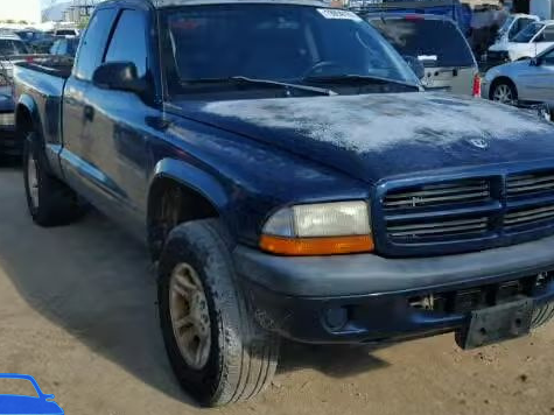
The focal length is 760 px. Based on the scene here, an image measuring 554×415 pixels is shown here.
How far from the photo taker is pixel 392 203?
9.52ft

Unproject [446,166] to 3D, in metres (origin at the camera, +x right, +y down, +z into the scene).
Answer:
(0.66, -0.16, 2.95)

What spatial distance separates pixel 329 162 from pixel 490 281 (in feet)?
2.56

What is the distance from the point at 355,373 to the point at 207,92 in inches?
64.4

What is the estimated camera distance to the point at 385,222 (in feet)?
9.48

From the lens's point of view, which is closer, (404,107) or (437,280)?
(437,280)

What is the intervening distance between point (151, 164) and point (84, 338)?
1110 millimetres

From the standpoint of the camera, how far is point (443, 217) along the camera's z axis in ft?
9.75

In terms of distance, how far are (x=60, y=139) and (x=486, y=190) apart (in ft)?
12.1

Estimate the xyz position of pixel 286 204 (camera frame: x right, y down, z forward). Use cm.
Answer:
(3, -1, 284)

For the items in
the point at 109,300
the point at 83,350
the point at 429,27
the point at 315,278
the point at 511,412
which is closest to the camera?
the point at 315,278

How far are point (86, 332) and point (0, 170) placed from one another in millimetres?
5810

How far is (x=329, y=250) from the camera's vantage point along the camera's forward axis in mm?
2876

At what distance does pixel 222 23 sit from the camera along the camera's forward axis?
170 inches

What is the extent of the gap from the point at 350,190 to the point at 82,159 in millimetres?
2858

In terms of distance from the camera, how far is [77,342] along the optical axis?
4.26m

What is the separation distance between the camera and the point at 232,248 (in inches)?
121

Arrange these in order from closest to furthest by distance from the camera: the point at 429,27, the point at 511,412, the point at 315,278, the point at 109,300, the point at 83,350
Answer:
the point at 315,278 → the point at 511,412 → the point at 83,350 → the point at 109,300 → the point at 429,27

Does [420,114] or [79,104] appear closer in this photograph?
[420,114]

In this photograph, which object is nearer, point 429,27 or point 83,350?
point 83,350

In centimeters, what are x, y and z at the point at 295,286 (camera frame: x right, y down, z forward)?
(7, 28, 276)

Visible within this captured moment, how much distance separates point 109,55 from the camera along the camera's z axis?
4961 millimetres

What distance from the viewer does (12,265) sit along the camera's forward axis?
5.62m
